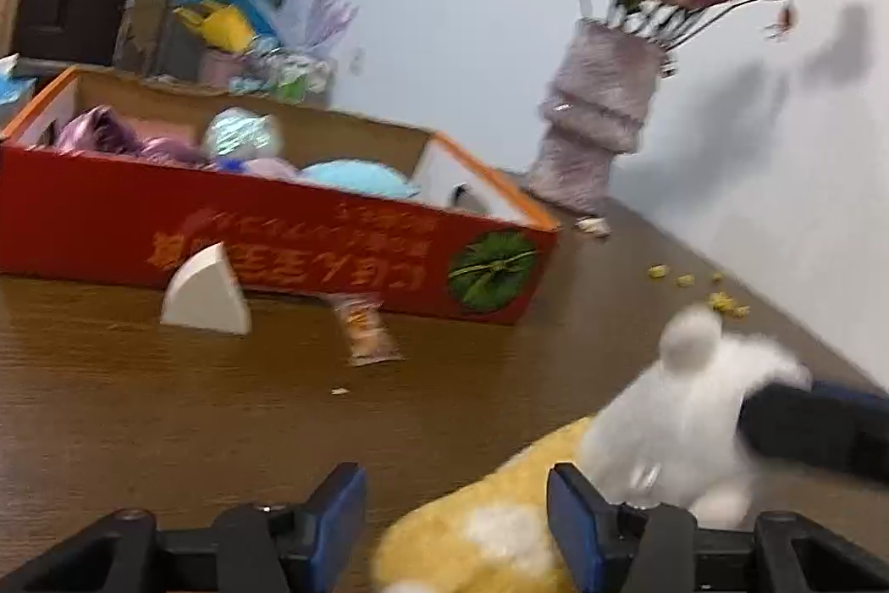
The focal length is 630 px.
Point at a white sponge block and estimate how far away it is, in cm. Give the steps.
Location: (206, 296)
Endpoints: (204, 329), (216, 244)
Size in pixels = sqrt((216 - 204)^2 + (329 - 244)^2) = 86 px
Real size: about 4.2 cm
Distance from the camera = focal length * real size / size in pixels = 630 * 4.2 / 86 = 30.8 cm
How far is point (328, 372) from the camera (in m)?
0.30
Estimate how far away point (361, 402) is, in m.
0.29
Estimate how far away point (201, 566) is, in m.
0.09
